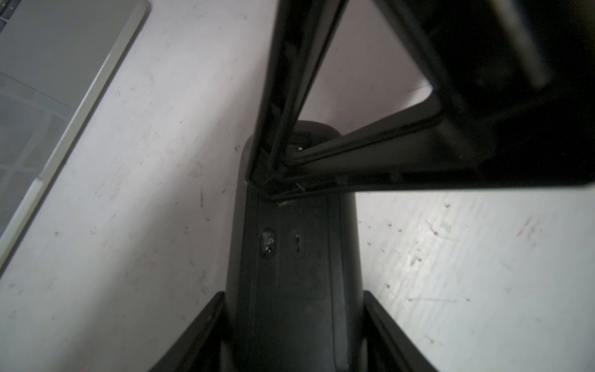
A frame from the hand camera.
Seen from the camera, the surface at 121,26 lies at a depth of 0.138 m.
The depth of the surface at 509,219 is 0.096 m.
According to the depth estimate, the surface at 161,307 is 0.108 m from the camera.
